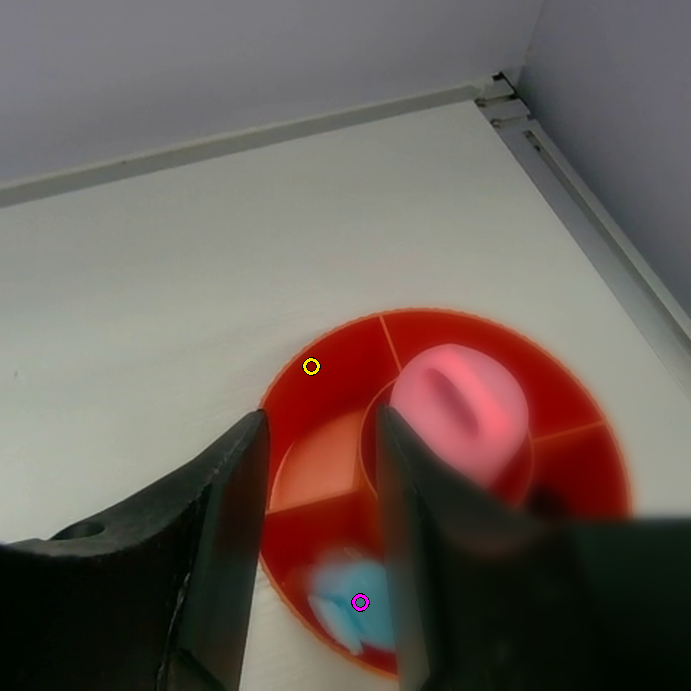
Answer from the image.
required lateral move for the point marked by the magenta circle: Right.
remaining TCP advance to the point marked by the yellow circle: 78 millimetres.
